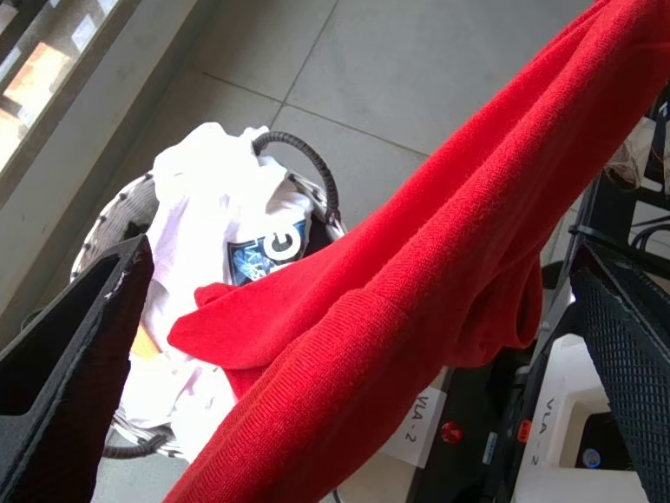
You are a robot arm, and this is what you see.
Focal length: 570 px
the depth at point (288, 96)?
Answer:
120.5 centimeters
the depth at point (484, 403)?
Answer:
75.0 centimeters
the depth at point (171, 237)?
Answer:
71.3 centimeters
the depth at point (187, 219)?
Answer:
71.8 centimeters
